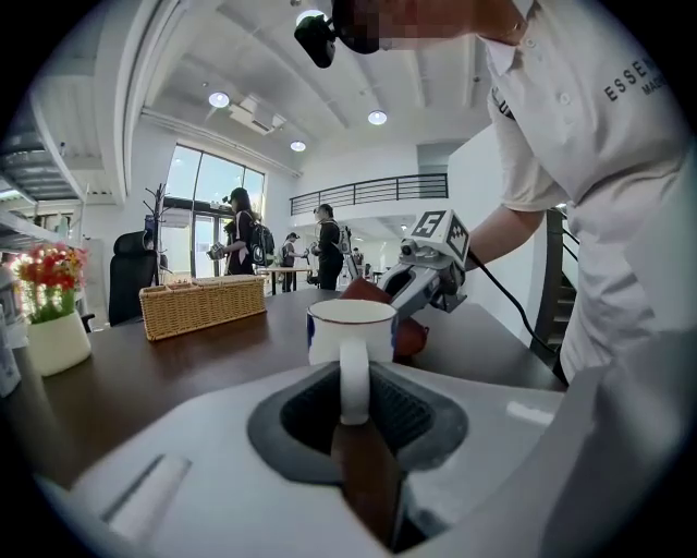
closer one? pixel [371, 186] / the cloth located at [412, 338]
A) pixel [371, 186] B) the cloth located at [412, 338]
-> B)
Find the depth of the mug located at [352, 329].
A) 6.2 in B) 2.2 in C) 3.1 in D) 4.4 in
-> D)
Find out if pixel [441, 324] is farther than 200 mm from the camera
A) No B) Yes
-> B)
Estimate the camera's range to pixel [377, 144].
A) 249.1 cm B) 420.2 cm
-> B)
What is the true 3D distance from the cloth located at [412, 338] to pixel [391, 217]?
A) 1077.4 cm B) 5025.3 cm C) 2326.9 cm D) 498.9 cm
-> D)
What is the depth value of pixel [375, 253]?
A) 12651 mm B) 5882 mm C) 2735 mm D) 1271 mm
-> B)
